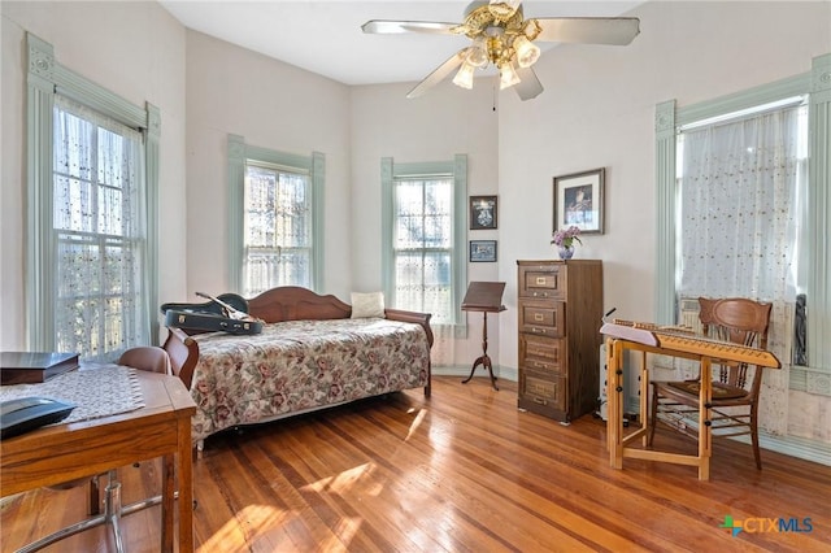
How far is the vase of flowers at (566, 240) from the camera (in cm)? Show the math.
Endpoints: (566, 227), (566, 260)
Real span ≈ 27.8 cm
Span in the image = 260 - 227 = 33 px
Focal length ≈ 390 px
Depth = focal length * real span / span in the image = 390 * 27.8 / 33 = 328.5 cm
